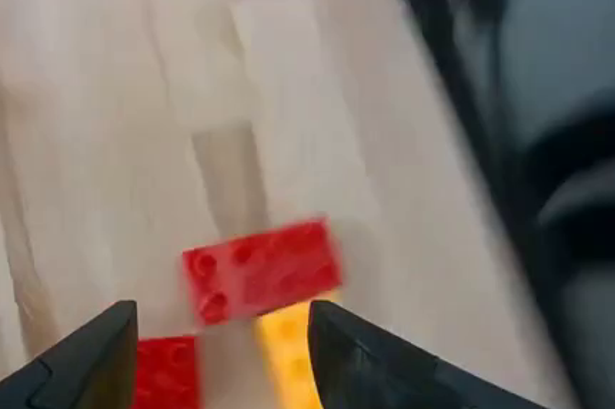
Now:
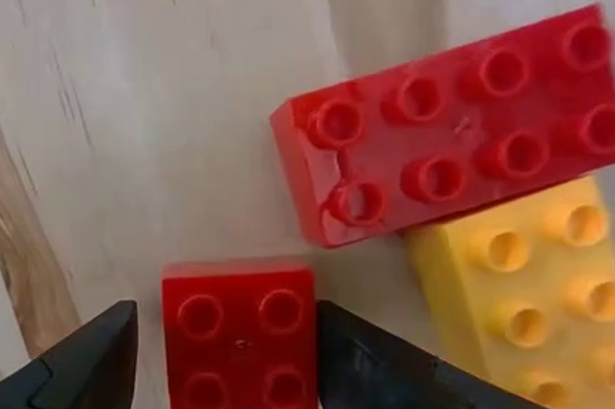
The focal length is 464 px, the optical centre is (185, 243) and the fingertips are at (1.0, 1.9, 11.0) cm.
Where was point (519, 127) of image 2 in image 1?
[290, 270]
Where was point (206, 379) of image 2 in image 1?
[143, 395]
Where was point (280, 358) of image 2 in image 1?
[183, 381]
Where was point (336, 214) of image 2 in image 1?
[207, 309]
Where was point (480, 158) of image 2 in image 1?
[273, 284]
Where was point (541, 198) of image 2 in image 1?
[303, 305]
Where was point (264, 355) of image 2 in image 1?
[174, 380]
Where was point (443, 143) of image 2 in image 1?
[255, 276]
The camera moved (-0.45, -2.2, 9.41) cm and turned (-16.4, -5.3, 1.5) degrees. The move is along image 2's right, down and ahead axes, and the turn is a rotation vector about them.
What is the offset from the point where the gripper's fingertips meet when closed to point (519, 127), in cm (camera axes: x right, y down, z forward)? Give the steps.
Same point in image 1: (290, 270)
Lens distortion: small
Corrected for the turn = (290, 270) rotated by (16.4, 5.3, -1.5) degrees = (339, 131)
Shift in x = 339 - 519 = -180 px
Pixels from centre = 339 - 185 = 154 px
Depth = (focal length * move right - pixels from centre * move ahead) / shift = (464 * (-0.45) - 154 * 9.41) / (-180) = (-208.8 - 1449.14) / (-180) = -1657.94 / (-180) = 9.2 cm
Right of the camera = (x - centre x) * depth / focal length = (519 - 185) * 9.2 / 464 = 6.6 cm
Down from the camera = (y - centre y) * depth / focal length = (127 - 243) * 9.2 / 464 = -2.3 cm
From the fingertips = (right, down, depth) - fingertips = (6.6, -2.3, 9.2) - (1.0, 1.9, 11.0) = (5.6, -4.2, -1.8) cm
Between the fingers? no
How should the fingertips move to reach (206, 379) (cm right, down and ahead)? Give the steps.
Same point in image 1: (143, 395)
Lens distortion: small
Corrected for the turn = (143, 395) rotated by (16.4, 5.3, -1.5) degrees = (189, 257)
Shift in y = 257 - 379 = -122 px
Pixels from centre = 257 - 243 = 14 px
Depth = (focal length * move down - pixels from centre * move ahead) / shift = (464 * (-2.2) - 14 * 9.41) / (-122) = (-1020.8 - 131.74) / (-122) = -1152.54 / (-122) = 9.4 cm
Right of the camera = (x - centre x) * depth / focal length = (206 - 185) * 9.4 / 464 = 0.4 cm
Down from the camera = (y - centre y) * depth / focal length = (379 - 243) * 9.4 / 464 = 2.8 cm
From the fingertips = (right, down, depth) - fingertips = (0.4, 2.8, 9.4) - (1.0, 1.9, 11.0) = (-0.6, 0.9, -1.6) cm
Between the fingers? yes
